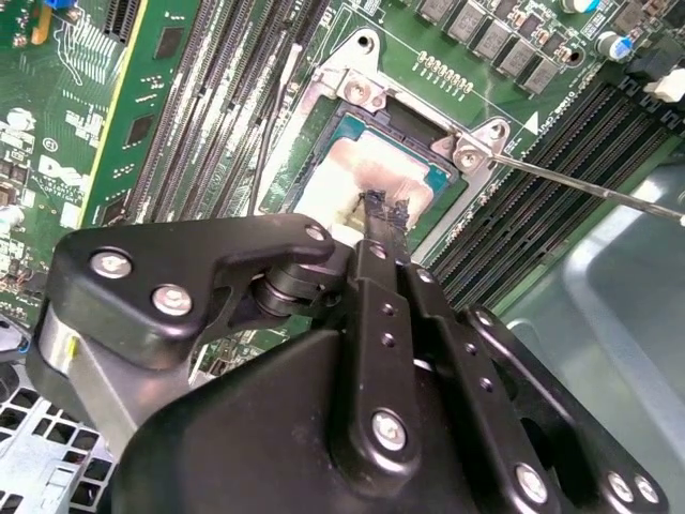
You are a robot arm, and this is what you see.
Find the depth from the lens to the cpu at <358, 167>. Maybe 152 millimeters.
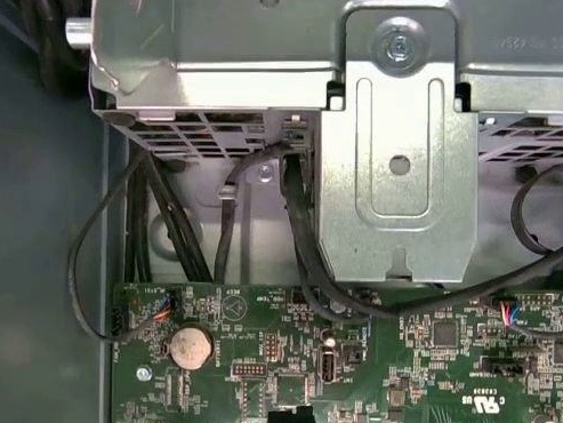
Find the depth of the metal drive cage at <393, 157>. Maybe 141 millimeters.
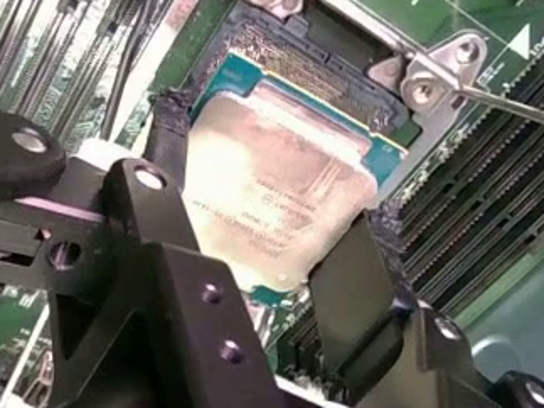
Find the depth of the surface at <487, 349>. Maybe 205 millimeters.
